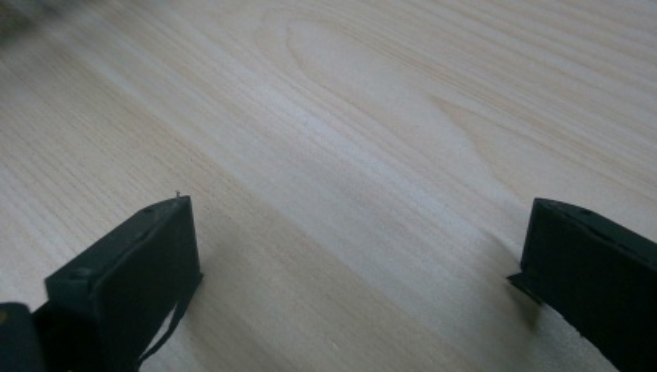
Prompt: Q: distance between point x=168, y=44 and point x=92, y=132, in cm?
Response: roughly 5.1 cm

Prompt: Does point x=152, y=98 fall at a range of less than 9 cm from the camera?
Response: no

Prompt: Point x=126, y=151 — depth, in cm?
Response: roughly 12.8 cm

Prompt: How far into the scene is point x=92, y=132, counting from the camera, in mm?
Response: roughly 132 mm

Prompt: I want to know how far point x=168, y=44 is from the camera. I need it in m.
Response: roughly 0.151 m

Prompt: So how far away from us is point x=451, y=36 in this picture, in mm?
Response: roughly 145 mm

